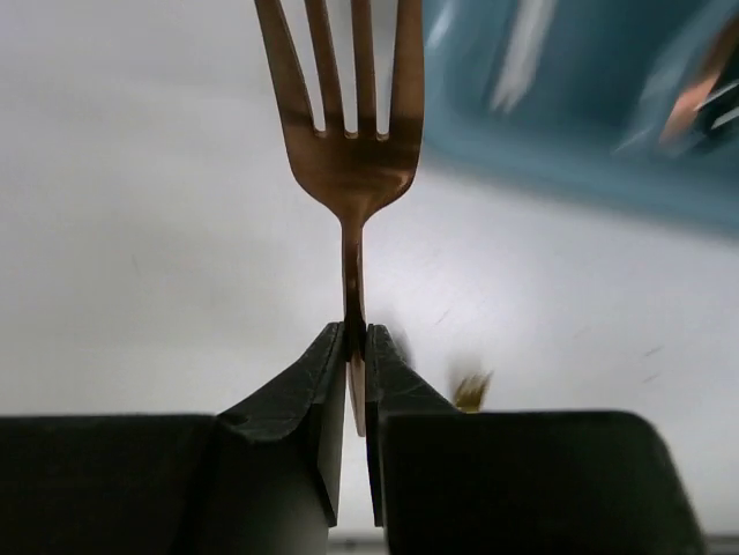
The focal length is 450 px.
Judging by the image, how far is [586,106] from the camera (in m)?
0.24

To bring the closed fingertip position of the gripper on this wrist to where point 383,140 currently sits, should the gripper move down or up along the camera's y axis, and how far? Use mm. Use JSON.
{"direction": "up", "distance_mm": 58}

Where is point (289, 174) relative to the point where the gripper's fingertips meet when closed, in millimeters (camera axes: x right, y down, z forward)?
(-41, -77, 102)

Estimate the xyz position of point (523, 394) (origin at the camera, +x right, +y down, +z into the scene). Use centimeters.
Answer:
(11.6, 8.5, 34.7)

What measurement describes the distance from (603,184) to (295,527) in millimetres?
287

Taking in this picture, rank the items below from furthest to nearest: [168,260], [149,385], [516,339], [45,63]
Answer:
[516,339] → [149,385] → [168,260] → [45,63]

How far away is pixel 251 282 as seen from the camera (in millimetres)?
274

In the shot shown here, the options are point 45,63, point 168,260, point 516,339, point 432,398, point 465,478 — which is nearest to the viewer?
point 465,478

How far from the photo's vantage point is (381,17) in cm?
22.6

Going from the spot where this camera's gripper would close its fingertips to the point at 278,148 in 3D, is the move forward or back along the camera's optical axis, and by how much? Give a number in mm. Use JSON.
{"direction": "forward", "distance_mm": 95}

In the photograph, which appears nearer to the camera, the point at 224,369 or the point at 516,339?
the point at 224,369

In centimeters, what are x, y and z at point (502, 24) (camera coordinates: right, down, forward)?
(6.6, -13.1, 22.7)

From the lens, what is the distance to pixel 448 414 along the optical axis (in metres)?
0.03

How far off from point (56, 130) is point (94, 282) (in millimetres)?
84

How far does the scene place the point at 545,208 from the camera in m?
0.28

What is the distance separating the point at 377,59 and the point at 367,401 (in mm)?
203

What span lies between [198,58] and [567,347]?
302mm

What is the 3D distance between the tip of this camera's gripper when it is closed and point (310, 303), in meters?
0.14

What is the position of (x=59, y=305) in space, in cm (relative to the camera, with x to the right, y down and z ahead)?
(-18.4, 1.3, 26.2)

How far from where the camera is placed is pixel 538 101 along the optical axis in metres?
0.25

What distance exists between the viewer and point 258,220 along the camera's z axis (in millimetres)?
259

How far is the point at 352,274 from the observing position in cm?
13.8

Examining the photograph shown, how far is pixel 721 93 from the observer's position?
25.7cm

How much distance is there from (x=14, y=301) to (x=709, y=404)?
1.709 ft

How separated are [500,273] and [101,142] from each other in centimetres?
24.4

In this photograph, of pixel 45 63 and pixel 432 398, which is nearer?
pixel 432 398

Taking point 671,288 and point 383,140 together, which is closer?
point 383,140
